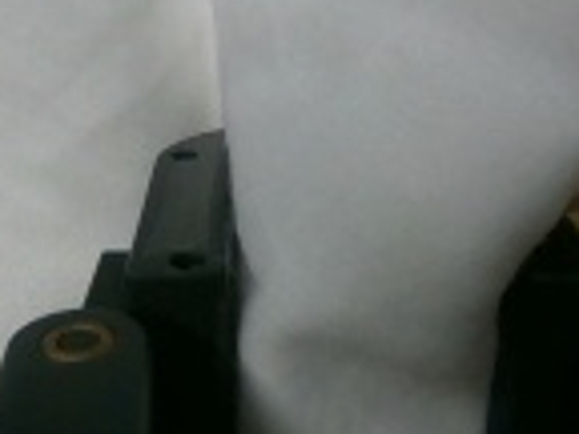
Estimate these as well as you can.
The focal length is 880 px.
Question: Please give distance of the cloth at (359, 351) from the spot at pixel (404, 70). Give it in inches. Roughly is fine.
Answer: 1 in

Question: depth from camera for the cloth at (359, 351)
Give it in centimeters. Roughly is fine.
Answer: 8 cm

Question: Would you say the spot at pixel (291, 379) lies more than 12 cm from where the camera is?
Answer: Nope

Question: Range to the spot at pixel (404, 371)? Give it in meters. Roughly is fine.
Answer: 0.08 m

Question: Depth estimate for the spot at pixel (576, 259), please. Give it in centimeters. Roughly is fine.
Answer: 8 cm

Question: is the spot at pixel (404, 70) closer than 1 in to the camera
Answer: Nope

